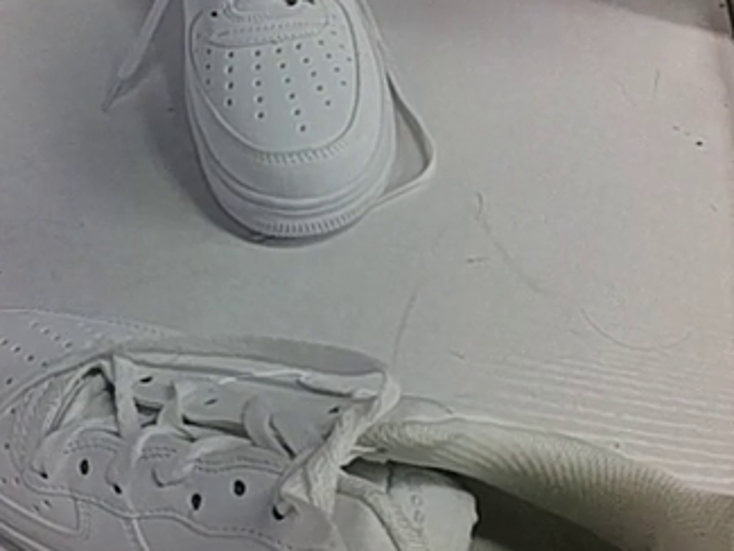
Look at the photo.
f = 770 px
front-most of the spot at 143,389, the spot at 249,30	the spot at 143,389
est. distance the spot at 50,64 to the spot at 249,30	14.9 centimetres
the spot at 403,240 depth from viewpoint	34.5 centimetres
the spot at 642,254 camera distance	35.0 centimetres
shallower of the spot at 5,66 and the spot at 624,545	the spot at 624,545
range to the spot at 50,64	39.4 centimetres
